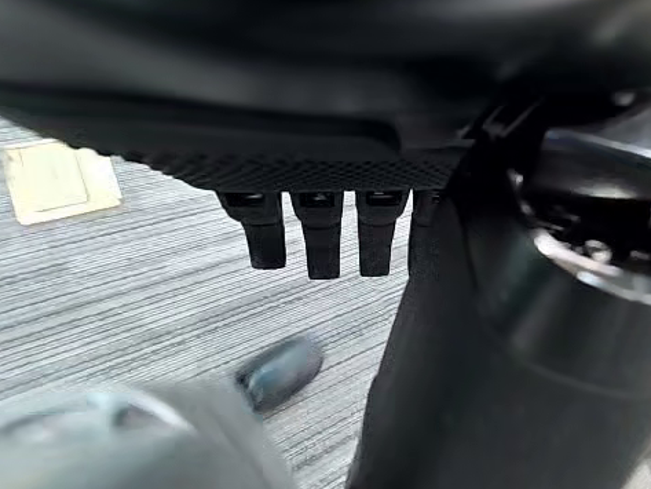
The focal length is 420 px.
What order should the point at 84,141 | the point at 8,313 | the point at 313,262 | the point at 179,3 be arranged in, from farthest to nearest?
the point at 8,313 → the point at 313,262 → the point at 84,141 → the point at 179,3

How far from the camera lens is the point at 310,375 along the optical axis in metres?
0.62

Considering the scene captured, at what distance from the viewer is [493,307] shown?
0.190 feet

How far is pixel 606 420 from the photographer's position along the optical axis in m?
0.06

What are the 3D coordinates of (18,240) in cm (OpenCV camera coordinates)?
(-39.7, -0.6, 59.2)

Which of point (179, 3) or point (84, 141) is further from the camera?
point (84, 141)

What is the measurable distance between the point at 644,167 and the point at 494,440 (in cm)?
4.5

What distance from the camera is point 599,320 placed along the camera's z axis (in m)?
0.05

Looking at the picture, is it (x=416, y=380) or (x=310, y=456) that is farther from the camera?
(x=310, y=456)

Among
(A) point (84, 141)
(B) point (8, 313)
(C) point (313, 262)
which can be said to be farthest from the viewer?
(B) point (8, 313)

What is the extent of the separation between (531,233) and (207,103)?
47 mm

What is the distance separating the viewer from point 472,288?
0.06m

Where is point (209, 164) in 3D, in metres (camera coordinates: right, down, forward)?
(-0.021, -0.015, 0.078)

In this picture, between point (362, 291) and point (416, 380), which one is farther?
point (362, 291)

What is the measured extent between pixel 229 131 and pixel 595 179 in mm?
52

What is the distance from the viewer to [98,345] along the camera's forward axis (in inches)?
22.98

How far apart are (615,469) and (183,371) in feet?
1.97

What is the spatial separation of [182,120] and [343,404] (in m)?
0.62

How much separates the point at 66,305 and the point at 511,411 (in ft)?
2.10

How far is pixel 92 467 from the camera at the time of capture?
0.549 ft

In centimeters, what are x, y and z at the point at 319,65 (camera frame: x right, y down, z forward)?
(-0.1, -2.2, 5.1)

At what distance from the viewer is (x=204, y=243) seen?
0.63m

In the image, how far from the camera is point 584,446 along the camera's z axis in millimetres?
58
